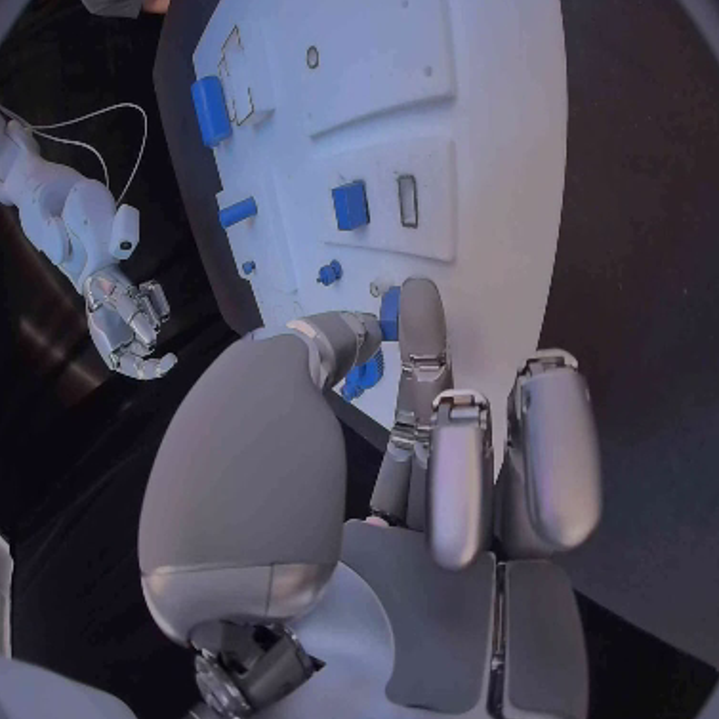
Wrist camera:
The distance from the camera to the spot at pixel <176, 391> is 106 centimetres.
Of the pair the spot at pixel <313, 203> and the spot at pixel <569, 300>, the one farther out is the spot at pixel <313, 203>.
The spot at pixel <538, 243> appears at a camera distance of 11 centimetres.
